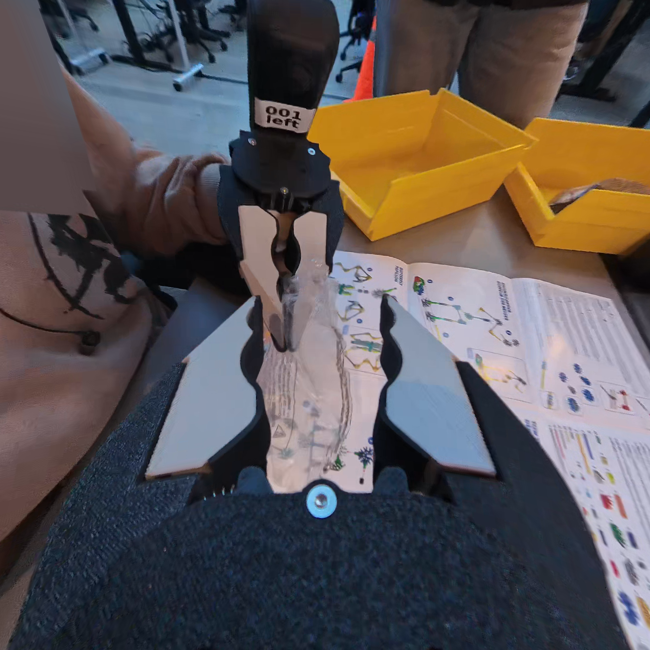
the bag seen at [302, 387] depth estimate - 18.4 cm
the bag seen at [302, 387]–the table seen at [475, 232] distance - 41.4 cm
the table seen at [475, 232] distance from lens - 44.3 cm
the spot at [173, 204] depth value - 30.2 cm
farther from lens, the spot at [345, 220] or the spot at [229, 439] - The spot at [345, 220]
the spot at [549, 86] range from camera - 59.0 cm
